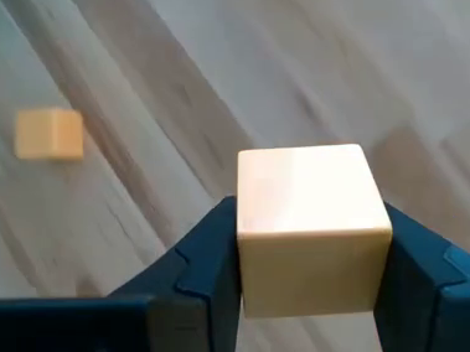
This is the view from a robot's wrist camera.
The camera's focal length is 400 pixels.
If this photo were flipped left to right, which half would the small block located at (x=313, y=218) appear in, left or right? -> left
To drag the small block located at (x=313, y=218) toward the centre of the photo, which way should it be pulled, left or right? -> left
